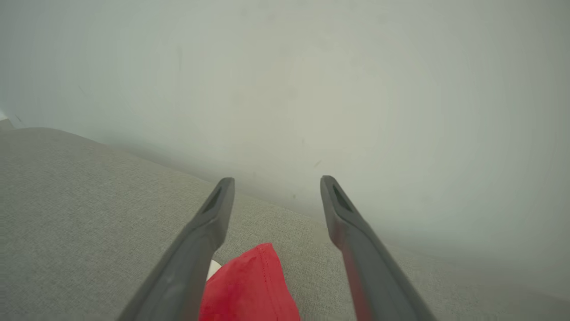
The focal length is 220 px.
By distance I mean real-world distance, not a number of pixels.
distance from the spot at pixel 71,275 to the spot at pixel 458,29 is roughly 0.464 m
The distance from the camera to the spot at pixel 108,253 is 0.199 m.
From the viewpoint of this photo, the spot at pixel 226,80 is 0.373 m away.
The spot at pixel 71,275 appears at a camera distance of 0.178 m.
